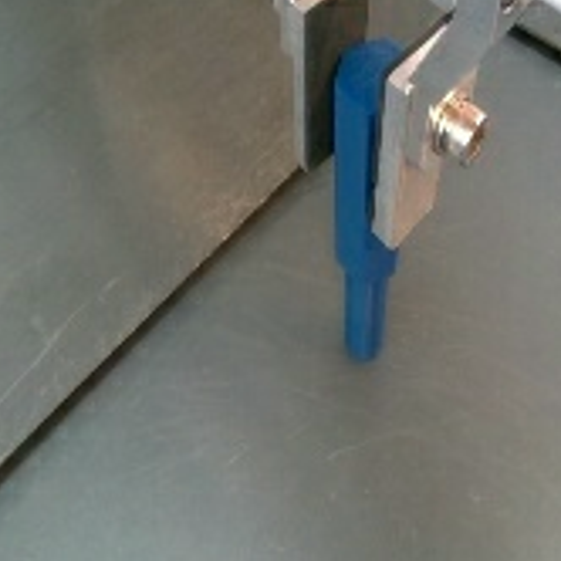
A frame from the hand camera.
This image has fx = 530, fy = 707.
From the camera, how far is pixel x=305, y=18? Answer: 130 mm.
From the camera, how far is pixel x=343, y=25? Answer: 142 mm.
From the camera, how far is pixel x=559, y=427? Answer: 186 mm.
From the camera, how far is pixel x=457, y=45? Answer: 103 mm.
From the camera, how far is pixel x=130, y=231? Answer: 216 mm.
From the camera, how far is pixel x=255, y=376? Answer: 210 mm.
